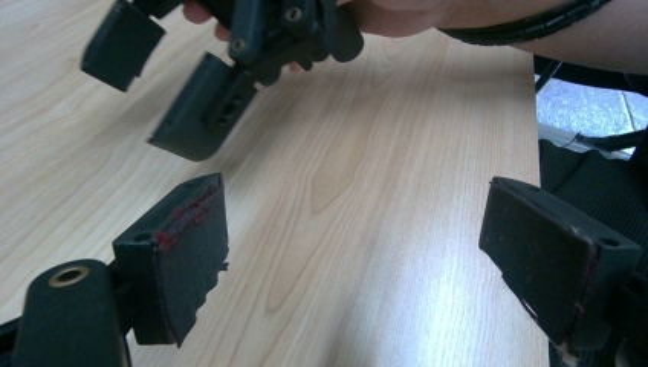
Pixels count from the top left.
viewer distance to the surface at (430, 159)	8.6 inches
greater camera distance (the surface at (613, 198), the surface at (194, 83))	The surface at (613, 198)
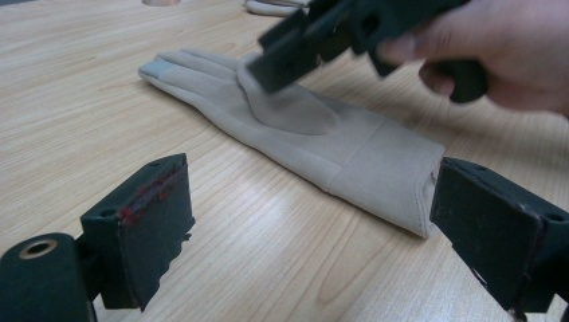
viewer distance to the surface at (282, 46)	6.5 inches
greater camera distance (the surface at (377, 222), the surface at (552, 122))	The surface at (552, 122)
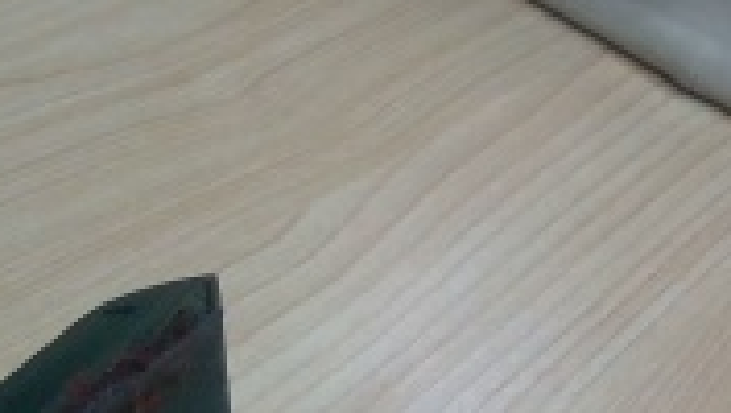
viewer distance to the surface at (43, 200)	8.7 inches
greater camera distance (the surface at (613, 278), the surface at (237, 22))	The surface at (237, 22)
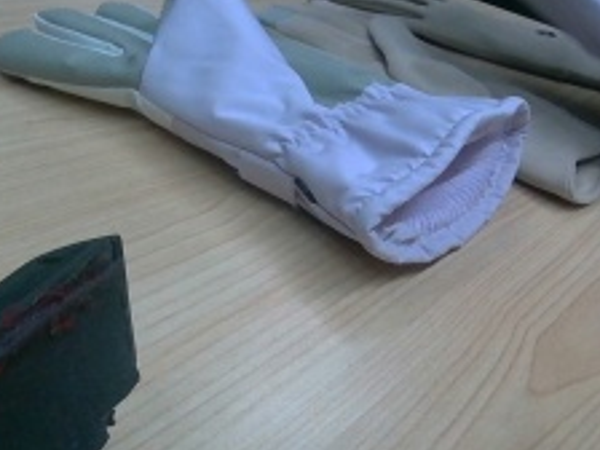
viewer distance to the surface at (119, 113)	10.9 inches
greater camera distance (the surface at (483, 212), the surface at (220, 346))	The surface at (483, 212)
